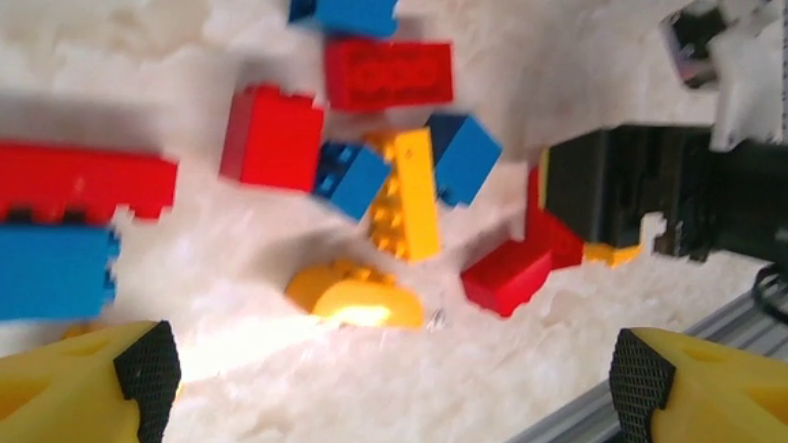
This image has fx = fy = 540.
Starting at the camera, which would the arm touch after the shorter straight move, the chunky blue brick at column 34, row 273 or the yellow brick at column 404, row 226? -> The chunky blue brick
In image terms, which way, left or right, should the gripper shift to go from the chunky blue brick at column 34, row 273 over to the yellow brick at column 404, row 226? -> Right
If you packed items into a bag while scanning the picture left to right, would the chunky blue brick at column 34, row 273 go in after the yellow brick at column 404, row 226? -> No
